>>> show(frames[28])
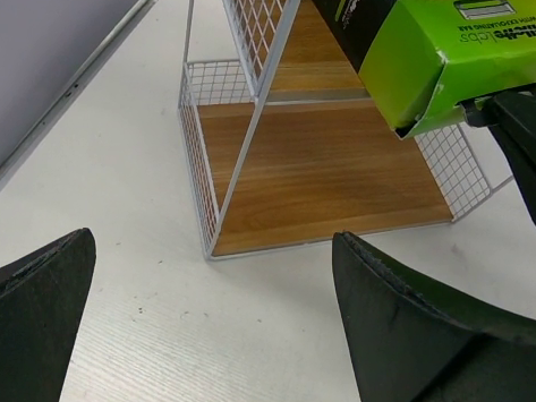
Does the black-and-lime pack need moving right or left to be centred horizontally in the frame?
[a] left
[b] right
[a] left
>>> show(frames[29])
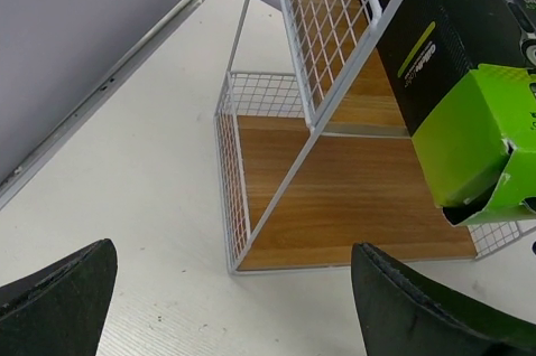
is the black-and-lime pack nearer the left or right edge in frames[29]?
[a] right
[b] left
[a] right
